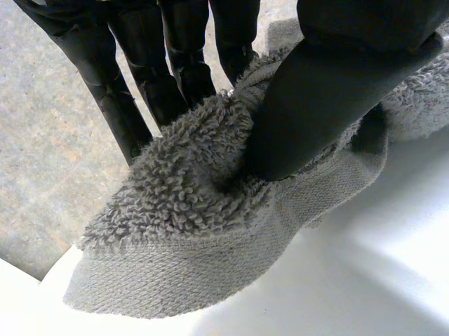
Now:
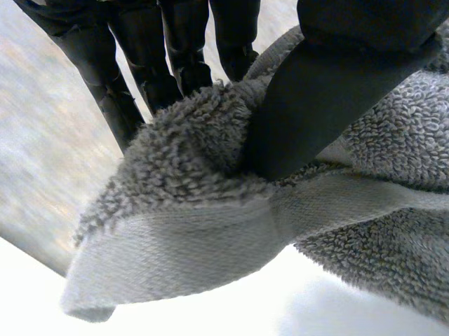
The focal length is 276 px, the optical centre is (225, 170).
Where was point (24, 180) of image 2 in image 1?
out of view
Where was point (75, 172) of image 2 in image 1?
[11, 154]
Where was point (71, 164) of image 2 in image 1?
[7, 146]
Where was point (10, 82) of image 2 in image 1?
out of view
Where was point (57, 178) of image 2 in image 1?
out of view
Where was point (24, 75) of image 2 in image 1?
out of view
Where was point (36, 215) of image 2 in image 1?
out of view
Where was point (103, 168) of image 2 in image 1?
[40, 150]
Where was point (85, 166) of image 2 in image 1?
[22, 149]
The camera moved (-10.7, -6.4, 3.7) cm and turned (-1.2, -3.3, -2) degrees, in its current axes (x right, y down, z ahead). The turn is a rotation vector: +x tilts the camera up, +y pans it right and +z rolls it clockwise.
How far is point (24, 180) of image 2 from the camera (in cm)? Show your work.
Match in image 1: out of view, so can't triangulate
Depth ≈ 52.9 cm
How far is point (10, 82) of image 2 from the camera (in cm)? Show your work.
Match in image 1: out of view, so can't triangulate
Depth ≈ 48.8 cm
